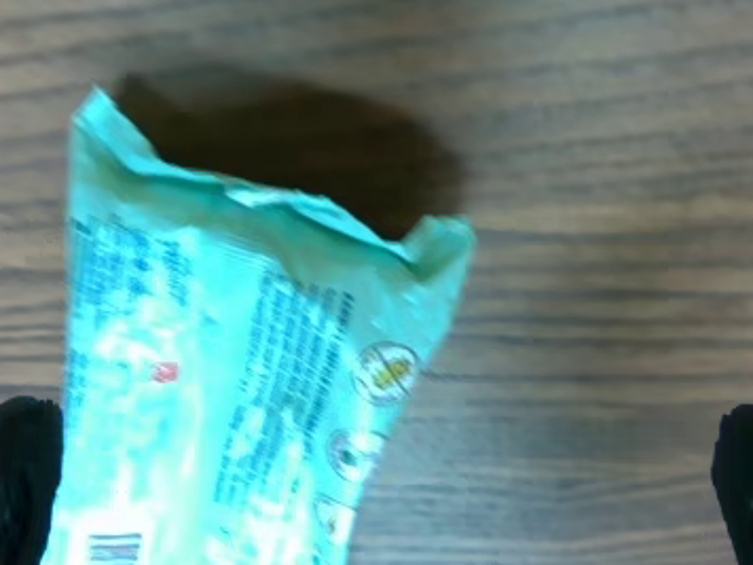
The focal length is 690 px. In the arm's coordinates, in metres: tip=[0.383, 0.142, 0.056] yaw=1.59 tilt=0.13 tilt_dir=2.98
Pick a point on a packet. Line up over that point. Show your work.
Packet: at (259, 318)
Spot straight below the gripper: (387, 327)
Error right in the image ≈ -0.024 m
Error up in the image ≈ 0.000 m
Image right, in the arm's axes = (cos(yaw), sin(yaw)) = (cos(1.59), sin(1.59)) = (-0.019, 1.000)
Image up, in the arm's axes = (-sin(yaw), cos(yaw)) = (-1.000, -0.019)
Move = error right × image right + error up × image up = -0.024 × (-0.019, 1.000) + 0.000 × (-1.000, -0.019) = (0.000, -0.024) m
Goal = tip + move = (0.383, 0.142) + (0.000, -0.024) = (0.383, 0.118) m
Length of the move = √(0.000² + (-0.024)²) = 0.024 m
Already lined up (within 0.02 m)? 0.024 ≥ 0.02, so no
